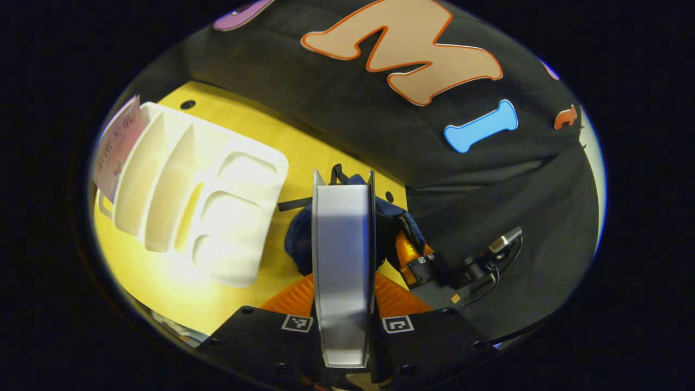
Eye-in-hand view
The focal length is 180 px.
Prompt: Report the depth value at the spot at (301, 282). Measure in centimetres.
Response: ~11 cm.

Prompt: Report the depth value at the spot at (421, 131). Measure in centimetres.
Response: ~44 cm.

Prompt: Report the depth value at the spot at (362, 268). Measure in centimetres.
Response: ~10 cm.

Prompt: Report the depth value at the spot at (456, 124). Measure in centimetres.
Response: ~38 cm.

Prompt: Report the depth value at the spot at (207, 184). Measure in centimetres.
Response: ~18 cm.

